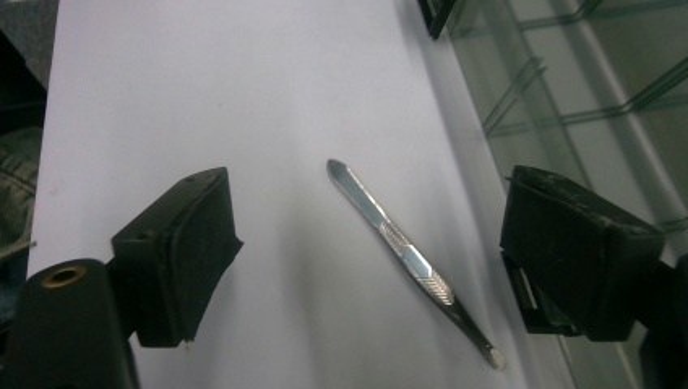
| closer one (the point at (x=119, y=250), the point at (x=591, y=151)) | The point at (x=119, y=250) |
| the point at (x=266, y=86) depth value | 14.2 centimeters |
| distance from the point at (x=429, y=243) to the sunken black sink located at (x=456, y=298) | Not in frame |
